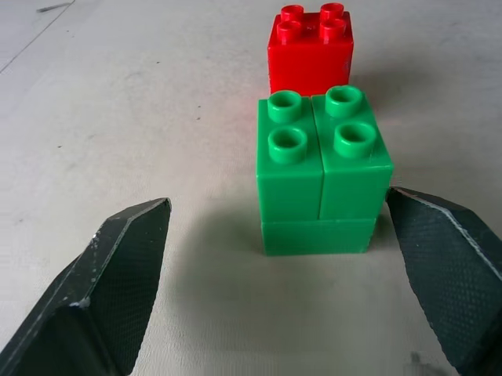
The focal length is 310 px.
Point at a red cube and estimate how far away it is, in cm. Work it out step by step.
Position in the image: (311, 48)
Edge pixels: (267, 51), (353, 48)
Size in the image = √((353 − 267)² + (51 − 48)²) = 86 px
True size ≈ 3.2 cm
Distance = focal length × true size ÷ size in the image = 310 × 3.2 ÷ 86 = 11.5 cm
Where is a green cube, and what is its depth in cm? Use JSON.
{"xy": [318, 169], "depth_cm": 7.6}
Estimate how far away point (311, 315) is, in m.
0.088
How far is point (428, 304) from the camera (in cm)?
7.4
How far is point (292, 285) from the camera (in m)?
0.095
